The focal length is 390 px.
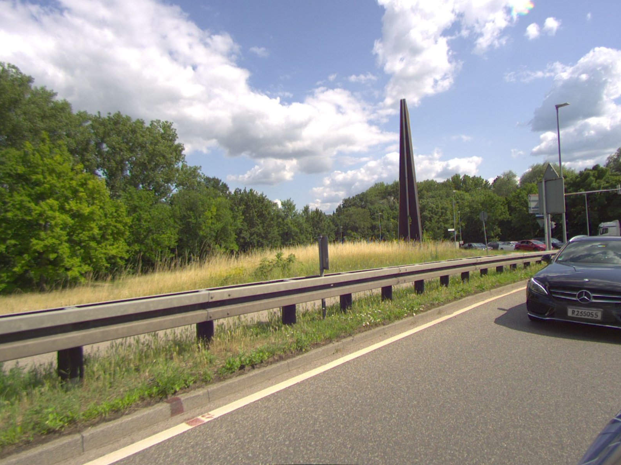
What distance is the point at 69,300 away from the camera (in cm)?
926

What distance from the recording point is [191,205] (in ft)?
194

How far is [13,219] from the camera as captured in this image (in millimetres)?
34927

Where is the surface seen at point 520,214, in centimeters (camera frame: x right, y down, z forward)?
(3528, -300, 6413)

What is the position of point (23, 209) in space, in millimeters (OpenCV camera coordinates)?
(-28871, -2294, 39168)

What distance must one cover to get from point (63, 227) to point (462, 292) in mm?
38590

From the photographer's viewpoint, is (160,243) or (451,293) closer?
(451,293)

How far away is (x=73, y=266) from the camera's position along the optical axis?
3688 cm

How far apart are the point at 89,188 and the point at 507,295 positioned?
4162 centimetres

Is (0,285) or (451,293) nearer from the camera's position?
(451,293)

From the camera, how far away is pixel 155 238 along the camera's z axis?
1984 inches

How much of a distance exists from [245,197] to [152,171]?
62.3 feet

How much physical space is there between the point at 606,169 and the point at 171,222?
67556mm

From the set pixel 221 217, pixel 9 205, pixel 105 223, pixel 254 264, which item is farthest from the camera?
pixel 221 217

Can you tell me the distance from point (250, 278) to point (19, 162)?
3754 centimetres

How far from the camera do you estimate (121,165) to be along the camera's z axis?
74192mm

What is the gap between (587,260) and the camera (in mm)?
7614

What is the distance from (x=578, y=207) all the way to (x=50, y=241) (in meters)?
71.3

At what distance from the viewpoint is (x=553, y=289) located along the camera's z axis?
236 inches

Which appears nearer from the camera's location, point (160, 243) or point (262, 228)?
point (160, 243)

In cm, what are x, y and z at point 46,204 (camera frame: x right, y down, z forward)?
(-2511, -253, 3702)

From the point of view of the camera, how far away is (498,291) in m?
9.55

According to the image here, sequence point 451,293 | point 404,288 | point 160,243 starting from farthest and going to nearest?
point 160,243 → point 404,288 → point 451,293
